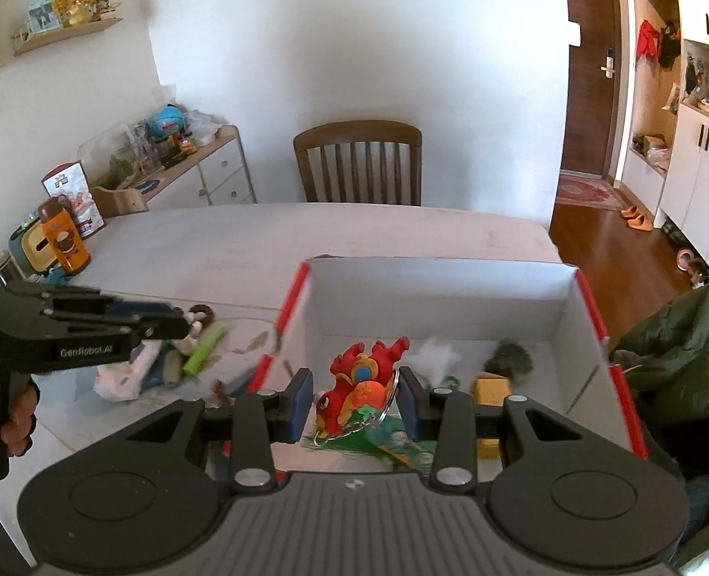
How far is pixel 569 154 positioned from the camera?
7.624 ft

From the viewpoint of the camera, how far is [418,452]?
0.247 metres

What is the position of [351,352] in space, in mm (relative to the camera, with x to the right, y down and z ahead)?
(-1, 28, 149)

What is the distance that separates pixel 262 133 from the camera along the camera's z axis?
4.182 feet

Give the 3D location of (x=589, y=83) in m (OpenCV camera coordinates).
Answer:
(1.878, -1.643, 1.890)

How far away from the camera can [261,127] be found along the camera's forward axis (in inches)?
49.42

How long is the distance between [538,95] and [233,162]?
1.200m

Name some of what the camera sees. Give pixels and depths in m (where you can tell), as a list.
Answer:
- wooden chair (357, 163): 1.204 m
- brown ring (203, 312)
- green tube (203, 355): 0.392 m
- yellow block (490, 388): 0.289 m
- green jacket (669, 355)
- orange bottle (66, 241): 0.581 m

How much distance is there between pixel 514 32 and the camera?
820 millimetres

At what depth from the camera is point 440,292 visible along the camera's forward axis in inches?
13.39

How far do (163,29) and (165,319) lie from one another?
60.33 inches

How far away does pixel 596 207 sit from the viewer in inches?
79.22

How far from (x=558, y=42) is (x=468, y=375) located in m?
1.188

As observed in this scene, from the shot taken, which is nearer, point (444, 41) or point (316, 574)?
point (316, 574)

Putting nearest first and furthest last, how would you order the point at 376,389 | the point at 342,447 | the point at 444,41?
the point at 376,389
the point at 342,447
the point at 444,41

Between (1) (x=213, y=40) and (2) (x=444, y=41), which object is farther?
(1) (x=213, y=40)

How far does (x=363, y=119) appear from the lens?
3.848 feet

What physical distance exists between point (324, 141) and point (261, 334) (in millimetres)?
909
